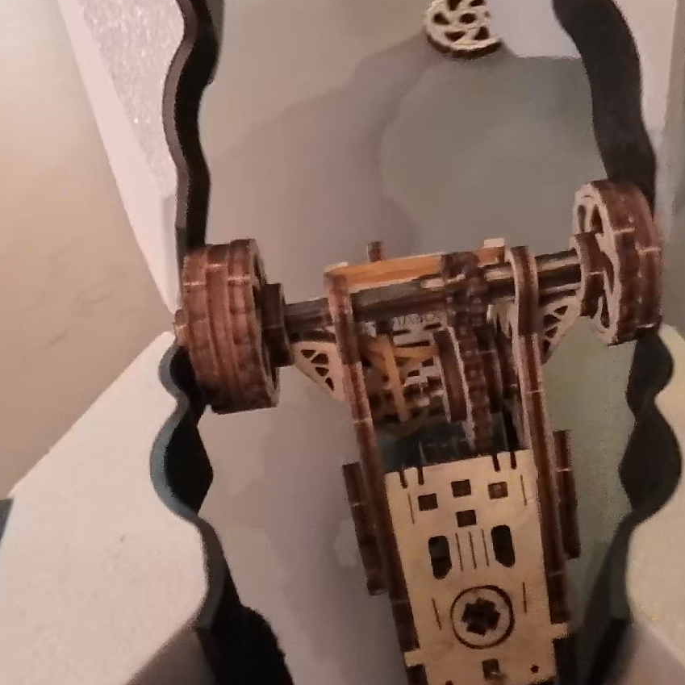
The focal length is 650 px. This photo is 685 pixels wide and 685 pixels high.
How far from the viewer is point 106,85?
4.53 inches

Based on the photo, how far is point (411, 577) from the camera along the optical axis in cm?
12.6

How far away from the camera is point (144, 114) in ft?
0.374

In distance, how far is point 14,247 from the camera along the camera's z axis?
229 mm

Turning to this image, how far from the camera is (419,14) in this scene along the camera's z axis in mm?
254

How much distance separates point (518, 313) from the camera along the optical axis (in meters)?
0.122

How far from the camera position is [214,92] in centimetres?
25.0
